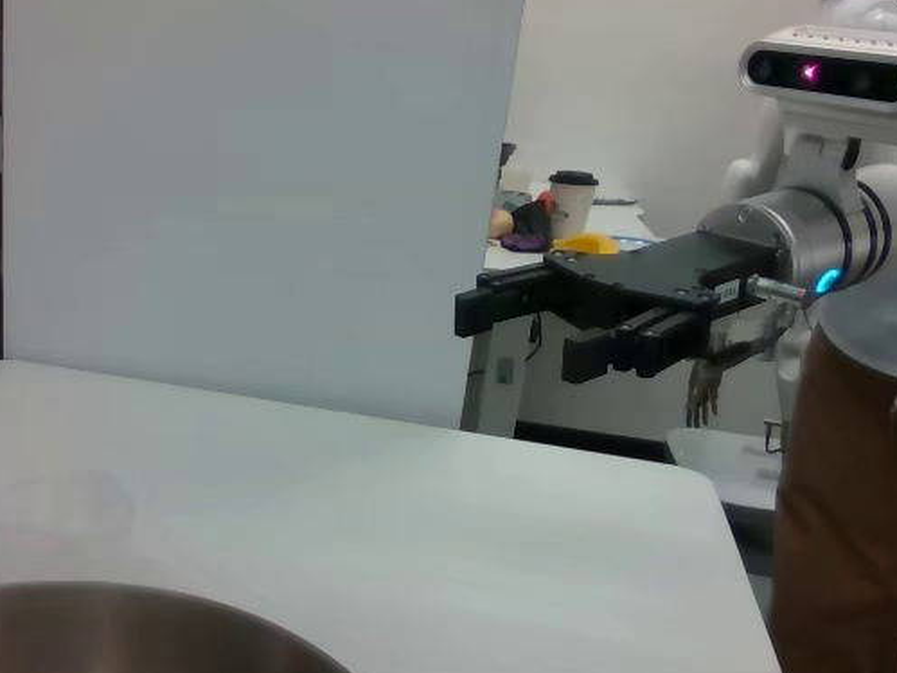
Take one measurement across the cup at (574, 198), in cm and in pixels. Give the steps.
Actual span ≈ 11.0 cm
Edges: (574, 171), (574, 234)
Span in pixels = 234 − 171 = 63 px
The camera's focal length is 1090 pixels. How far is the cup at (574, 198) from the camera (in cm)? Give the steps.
Depth = focal length × actual span ÷ span in pixels = 1090 × 11.0 ÷ 63 = 190.3 cm
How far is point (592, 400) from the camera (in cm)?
209.9
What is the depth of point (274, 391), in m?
0.913
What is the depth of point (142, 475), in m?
0.738
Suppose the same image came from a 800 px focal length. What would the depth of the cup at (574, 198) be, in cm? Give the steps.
Depth = focal length × actual span ÷ span in pixels = 800 × 11.0 ÷ 63 = 139.7 cm
